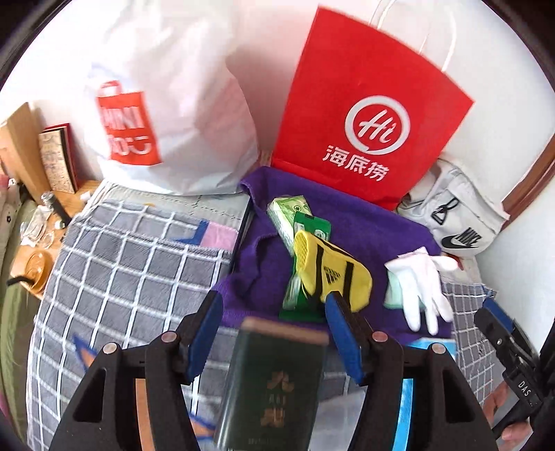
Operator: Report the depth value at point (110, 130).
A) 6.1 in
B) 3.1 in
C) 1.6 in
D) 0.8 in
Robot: A) 6.1 in
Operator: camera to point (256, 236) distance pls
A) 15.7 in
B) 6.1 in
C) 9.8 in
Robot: C) 9.8 in
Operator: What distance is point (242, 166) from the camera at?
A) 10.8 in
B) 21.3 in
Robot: A) 10.8 in
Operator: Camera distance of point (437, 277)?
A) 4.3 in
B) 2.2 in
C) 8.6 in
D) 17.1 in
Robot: C) 8.6 in
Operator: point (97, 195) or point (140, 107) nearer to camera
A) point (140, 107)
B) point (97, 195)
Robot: A) point (140, 107)
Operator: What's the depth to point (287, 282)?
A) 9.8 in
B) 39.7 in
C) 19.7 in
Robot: A) 9.8 in
